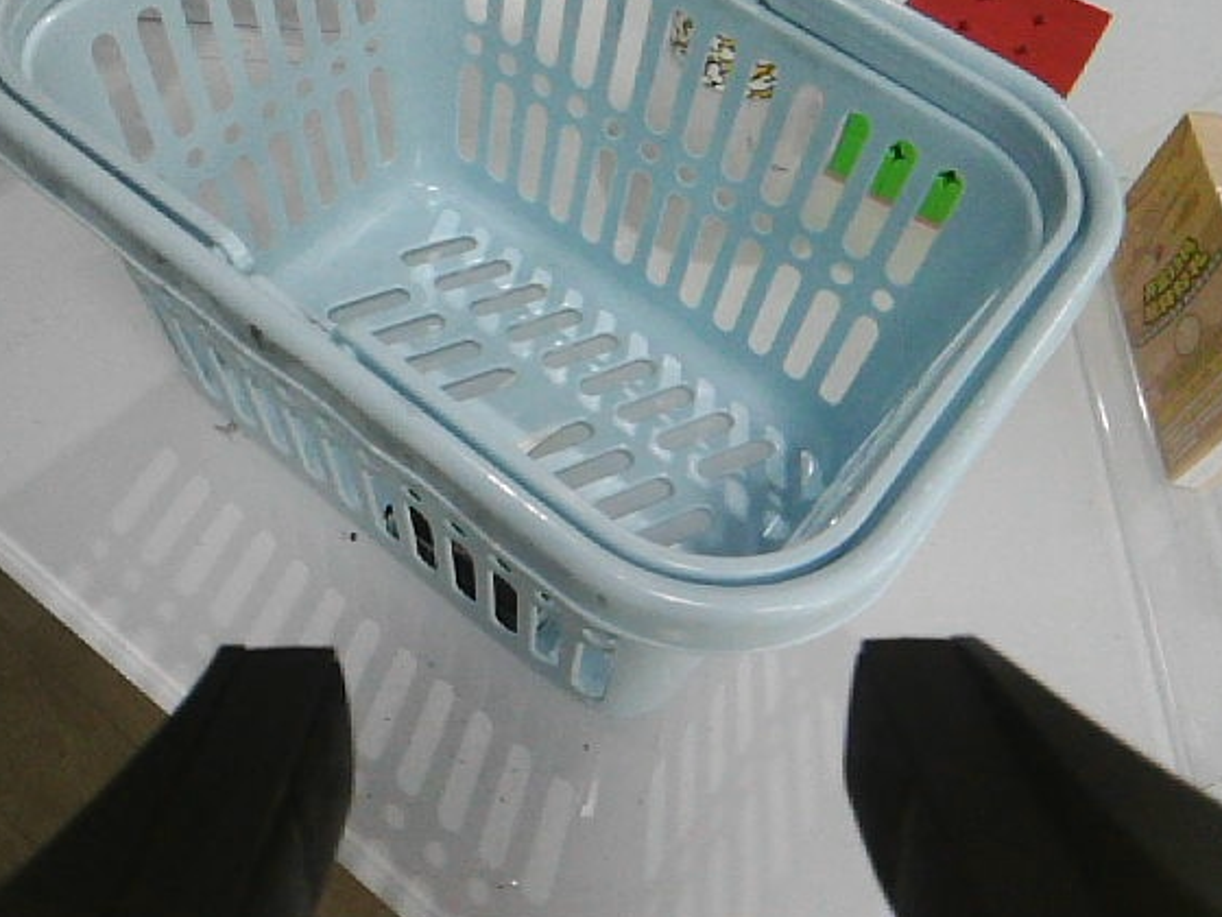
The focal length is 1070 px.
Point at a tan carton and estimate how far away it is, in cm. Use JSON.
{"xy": [1194, 295], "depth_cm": 48.3}
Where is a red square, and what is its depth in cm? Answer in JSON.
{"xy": [1009, 12], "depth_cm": 52.7}
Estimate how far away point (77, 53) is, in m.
0.342
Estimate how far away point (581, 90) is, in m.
0.444
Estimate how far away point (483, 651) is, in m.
0.420
